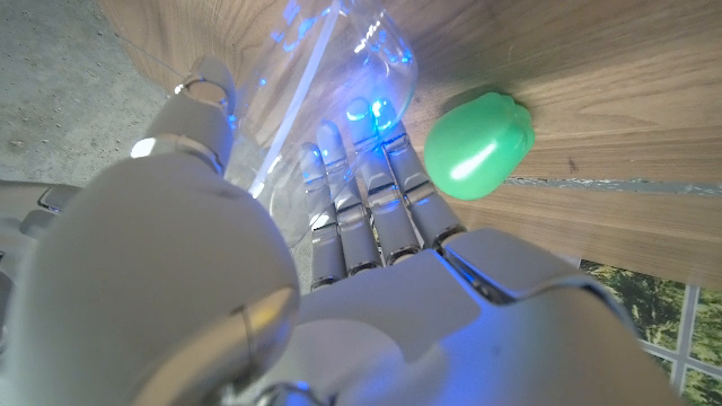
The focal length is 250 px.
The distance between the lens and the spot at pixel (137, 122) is 64.7 centimeters.
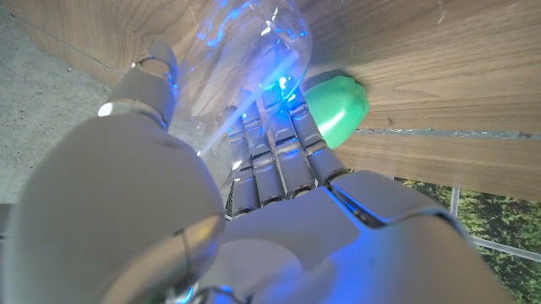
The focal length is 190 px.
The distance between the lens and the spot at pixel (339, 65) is 18.9 centimeters.
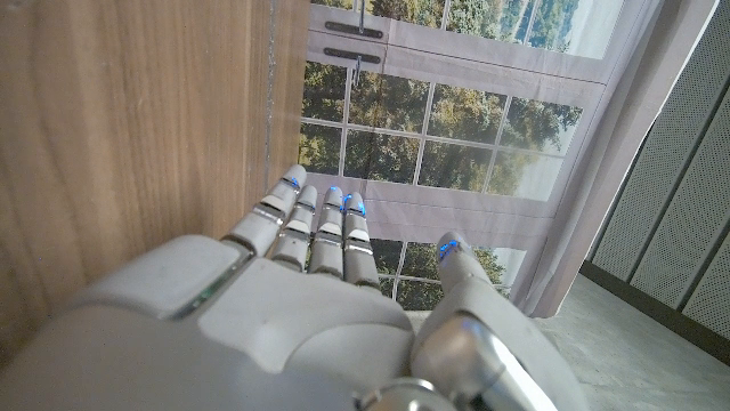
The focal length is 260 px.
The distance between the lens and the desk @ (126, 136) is 12.7 centimeters.
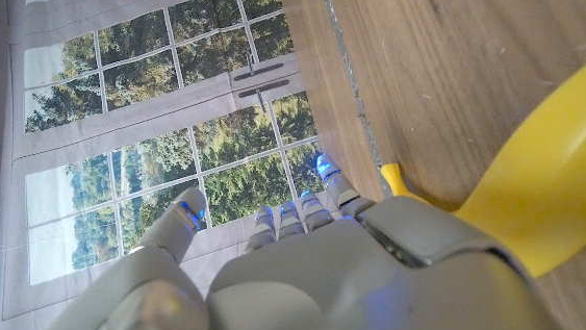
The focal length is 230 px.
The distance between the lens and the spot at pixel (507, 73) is 11.4 centimeters.
